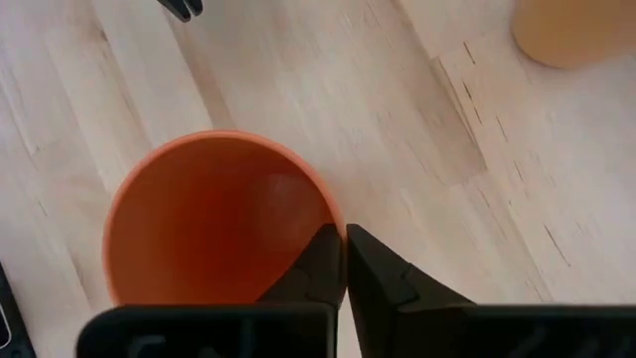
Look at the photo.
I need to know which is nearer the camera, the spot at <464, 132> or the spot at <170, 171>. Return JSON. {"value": "spot at <170, 171>"}
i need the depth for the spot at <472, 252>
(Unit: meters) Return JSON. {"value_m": 0.185}
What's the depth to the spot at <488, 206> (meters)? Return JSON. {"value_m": 0.184}
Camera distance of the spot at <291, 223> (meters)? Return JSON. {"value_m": 0.184}
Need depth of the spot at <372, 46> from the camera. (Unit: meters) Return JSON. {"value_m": 0.195}
